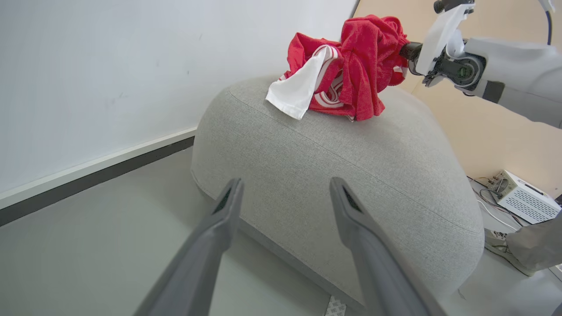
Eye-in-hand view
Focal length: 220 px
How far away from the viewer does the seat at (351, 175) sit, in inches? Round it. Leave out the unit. 13
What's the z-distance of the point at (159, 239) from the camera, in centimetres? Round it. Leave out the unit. 46
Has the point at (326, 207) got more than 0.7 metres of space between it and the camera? no
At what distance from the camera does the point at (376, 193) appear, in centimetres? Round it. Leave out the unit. 32
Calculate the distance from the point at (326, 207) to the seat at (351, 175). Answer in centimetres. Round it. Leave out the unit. 6
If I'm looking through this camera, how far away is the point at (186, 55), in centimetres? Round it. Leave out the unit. 53
